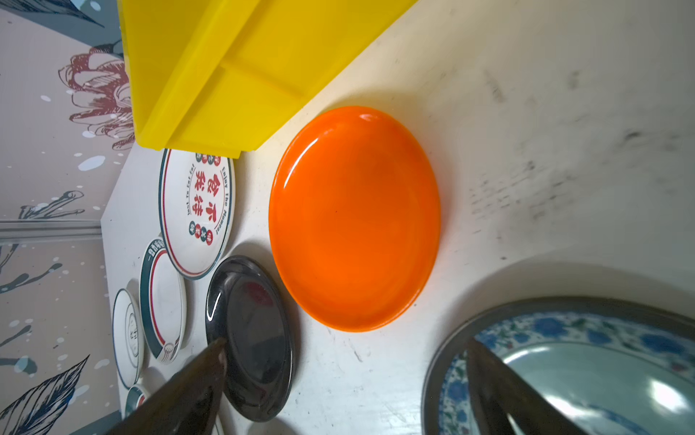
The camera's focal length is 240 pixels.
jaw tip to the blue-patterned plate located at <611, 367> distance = 12.4 cm.
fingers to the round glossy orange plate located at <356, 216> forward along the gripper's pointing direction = 10.3 cm.
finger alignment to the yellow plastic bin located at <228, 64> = Left 7.2 cm, up 9.7 cm.
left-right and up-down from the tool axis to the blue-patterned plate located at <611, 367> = Right 12.2 cm, down 2.1 cm.
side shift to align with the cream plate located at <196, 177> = Left 20.2 cm.
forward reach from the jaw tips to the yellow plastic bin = 11.6 cm.
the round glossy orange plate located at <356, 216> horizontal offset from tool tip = Right 0.9 cm.
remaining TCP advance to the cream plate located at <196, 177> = 26.1 cm.
